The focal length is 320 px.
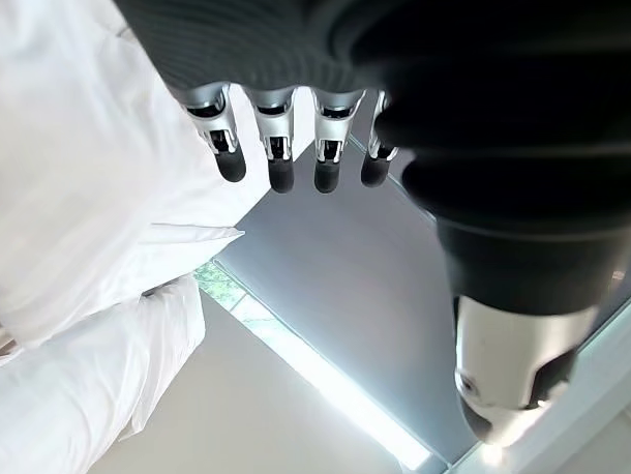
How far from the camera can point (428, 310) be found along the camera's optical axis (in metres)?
1.546

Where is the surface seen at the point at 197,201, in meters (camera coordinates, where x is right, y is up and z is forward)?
(-0.254, 0.075, 0.711)

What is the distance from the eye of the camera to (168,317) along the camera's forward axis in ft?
2.933

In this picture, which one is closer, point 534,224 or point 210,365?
point 534,224

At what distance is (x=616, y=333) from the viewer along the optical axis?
1.547 metres

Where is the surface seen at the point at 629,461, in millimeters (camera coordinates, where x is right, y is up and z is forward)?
(1636, -1166, 1530)

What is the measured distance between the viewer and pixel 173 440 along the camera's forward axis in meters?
0.786

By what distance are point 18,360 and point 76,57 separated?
44.2 cm

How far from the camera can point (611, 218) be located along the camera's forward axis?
59 millimetres

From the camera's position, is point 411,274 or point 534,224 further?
point 411,274

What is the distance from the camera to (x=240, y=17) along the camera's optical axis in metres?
0.069

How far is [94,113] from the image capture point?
25.3cm

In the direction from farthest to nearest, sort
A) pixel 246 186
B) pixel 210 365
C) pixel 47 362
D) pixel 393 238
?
pixel 393 238 > pixel 210 365 > pixel 246 186 > pixel 47 362

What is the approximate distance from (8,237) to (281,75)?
299mm

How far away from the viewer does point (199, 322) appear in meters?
1.040

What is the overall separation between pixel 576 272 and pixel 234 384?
3.949 feet

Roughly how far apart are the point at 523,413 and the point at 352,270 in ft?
4.580

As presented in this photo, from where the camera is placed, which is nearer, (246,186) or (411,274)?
(246,186)

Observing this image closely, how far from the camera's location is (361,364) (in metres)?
1.617

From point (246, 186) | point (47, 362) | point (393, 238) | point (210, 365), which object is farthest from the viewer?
point (393, 238)

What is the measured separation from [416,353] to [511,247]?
67.16 inches

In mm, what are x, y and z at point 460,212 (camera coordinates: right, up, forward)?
(33, 5, 73)

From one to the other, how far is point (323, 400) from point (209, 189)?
3.765 feet
